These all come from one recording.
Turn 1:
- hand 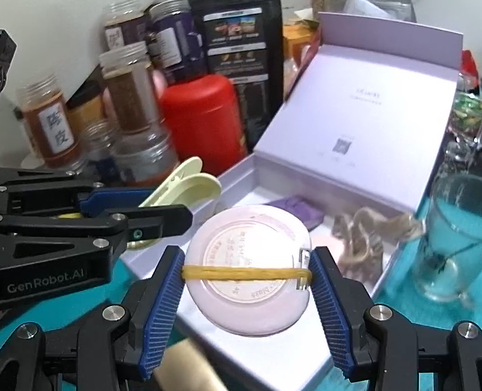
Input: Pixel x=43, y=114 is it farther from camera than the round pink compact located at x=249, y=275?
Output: yes
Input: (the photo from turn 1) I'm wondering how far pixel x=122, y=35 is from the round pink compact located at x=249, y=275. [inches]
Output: 14.9
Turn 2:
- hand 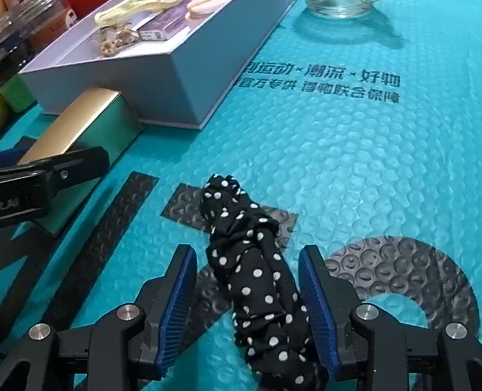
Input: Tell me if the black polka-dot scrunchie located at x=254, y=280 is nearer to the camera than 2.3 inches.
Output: no
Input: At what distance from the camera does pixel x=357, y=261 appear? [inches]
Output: 4.8
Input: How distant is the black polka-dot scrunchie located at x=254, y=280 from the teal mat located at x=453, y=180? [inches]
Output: 4.4
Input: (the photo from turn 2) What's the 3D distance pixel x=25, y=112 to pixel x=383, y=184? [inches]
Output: 15.7
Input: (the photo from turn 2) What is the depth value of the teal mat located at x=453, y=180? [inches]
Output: 5.1
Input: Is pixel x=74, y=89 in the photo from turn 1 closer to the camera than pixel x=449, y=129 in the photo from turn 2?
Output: no
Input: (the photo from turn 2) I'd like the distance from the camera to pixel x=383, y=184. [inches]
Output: 5.5
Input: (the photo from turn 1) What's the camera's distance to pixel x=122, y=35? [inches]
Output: 13.8
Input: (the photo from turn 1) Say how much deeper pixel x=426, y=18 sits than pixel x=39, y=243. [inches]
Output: 24.1
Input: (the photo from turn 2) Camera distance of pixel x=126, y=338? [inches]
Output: 2.8
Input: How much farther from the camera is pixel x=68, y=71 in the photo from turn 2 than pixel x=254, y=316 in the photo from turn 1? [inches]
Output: 3.7
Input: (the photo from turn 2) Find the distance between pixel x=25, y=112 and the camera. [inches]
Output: 12.2
